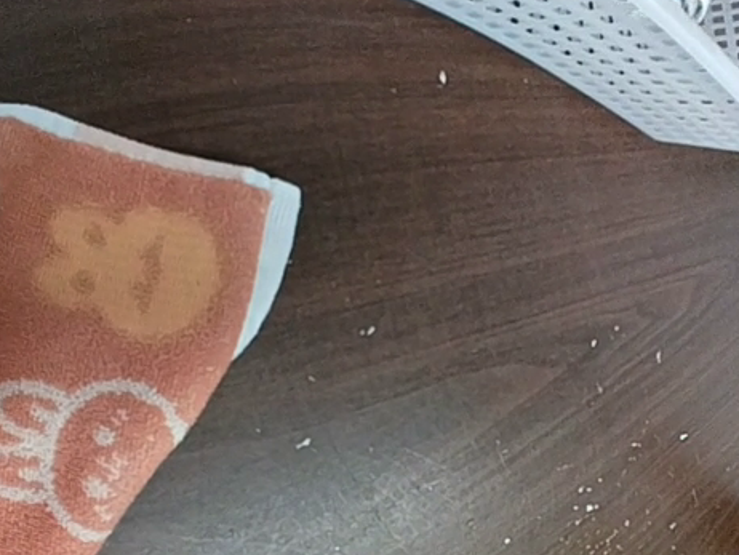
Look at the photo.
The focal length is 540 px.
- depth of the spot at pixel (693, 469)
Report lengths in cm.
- 31.2 cm.
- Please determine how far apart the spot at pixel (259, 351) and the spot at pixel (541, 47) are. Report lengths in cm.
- 17.7 cm.
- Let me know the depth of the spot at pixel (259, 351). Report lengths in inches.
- 7.0 in.
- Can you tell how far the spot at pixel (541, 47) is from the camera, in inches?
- 8.7 in.
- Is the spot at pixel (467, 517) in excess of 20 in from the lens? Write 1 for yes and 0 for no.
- 0
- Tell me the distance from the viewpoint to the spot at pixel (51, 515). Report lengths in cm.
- 12.9 cm.
